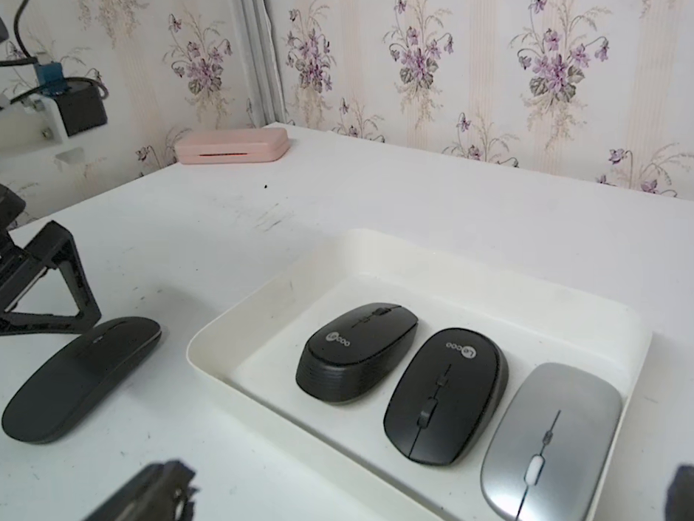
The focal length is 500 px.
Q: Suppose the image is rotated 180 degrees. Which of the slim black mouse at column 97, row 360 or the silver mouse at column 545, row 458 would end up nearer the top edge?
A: The silver mouse.
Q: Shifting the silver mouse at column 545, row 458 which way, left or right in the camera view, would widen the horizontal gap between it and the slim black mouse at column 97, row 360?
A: Right.
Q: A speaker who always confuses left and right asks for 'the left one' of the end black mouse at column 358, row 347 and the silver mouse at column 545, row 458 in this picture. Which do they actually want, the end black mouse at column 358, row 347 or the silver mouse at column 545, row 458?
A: The silver mouse.
